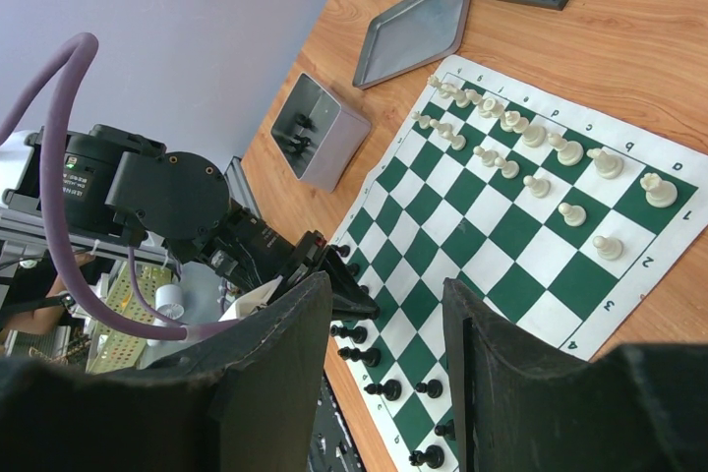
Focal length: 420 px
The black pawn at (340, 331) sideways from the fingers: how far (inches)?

2.2 in left.

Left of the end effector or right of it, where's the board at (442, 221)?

Right.

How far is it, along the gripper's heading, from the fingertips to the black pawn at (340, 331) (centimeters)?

11.6 cm.

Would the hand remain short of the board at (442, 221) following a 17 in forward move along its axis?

No.

